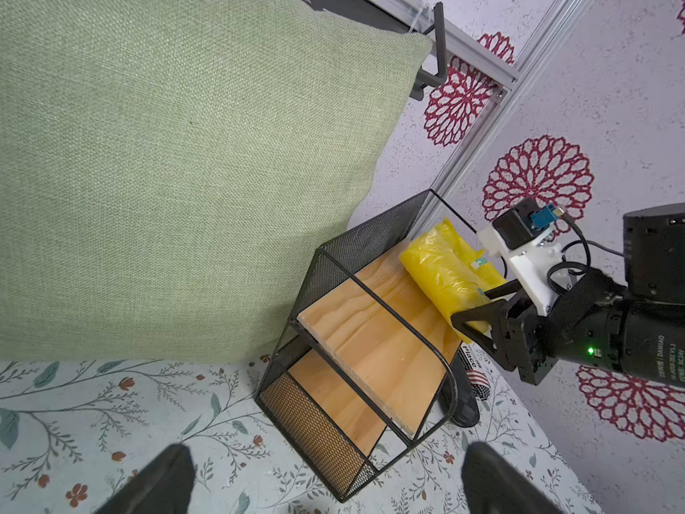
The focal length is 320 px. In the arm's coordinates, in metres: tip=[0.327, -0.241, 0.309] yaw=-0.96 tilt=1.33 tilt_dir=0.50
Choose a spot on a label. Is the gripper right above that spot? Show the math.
Label: pixel (661, 353)
Going straight down, the gripper lands: below the picture
Error right in the picture ≈ 0.247 m
Error up in the picture ≈ 0.096 m
Picture right, in the arm's axes = (cos(yaw), sin(yaw)) = (cos(-0.96), sin(-0.96)) = (0.574, -0.819)
Picture up, in the arm's axes = (-sin(yaw), cos(yaw)) = (0.819, 0.574)
Move = error right · picture right + error up · picture up = 0.247 · (0.574, -0.819) + 0.096 · (0.819, 0.574) = (0.220, -0.147) m
Target = tip + move = (0.327, -0.241) + (0.220, -0.147) = (0.547, -0.388) m
Length of the move = √(0.220² + (-0.147)²) = 0.265 m
Lined up (within 0.02 m)? 0.265 ≥ 0.02, so no
